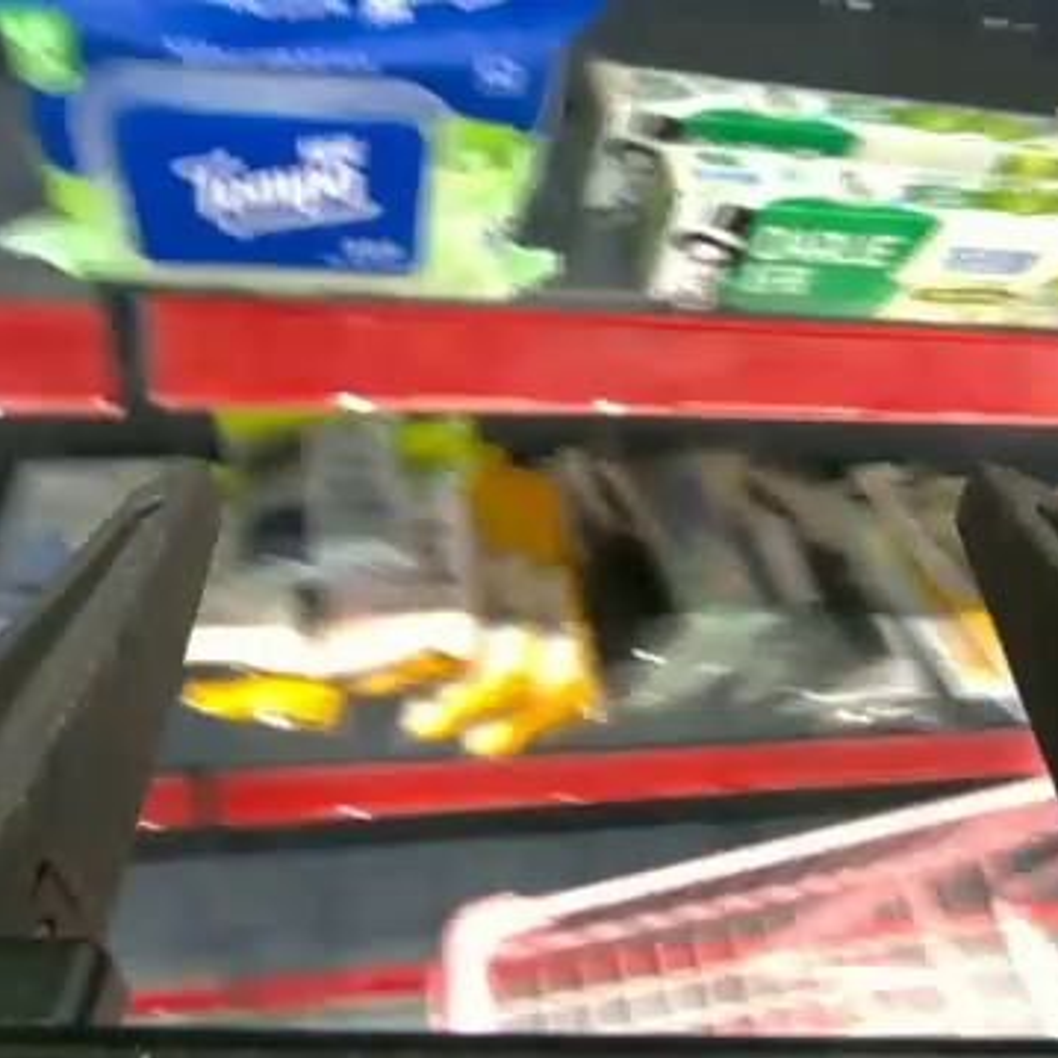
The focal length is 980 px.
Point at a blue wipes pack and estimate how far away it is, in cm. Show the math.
Position in the image: (293, 142)
Opposite edges: (36, 148), (543, 148)
Span in pixels = 543 - 36 = 507 px
Physical span ≈ 15.9 cm
Distance = focal length × physical span / span in pixels = 980 × 15.9 / 507 = 30.7 cm
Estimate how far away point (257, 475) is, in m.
0.74
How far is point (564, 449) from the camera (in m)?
0.81
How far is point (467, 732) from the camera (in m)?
0.68
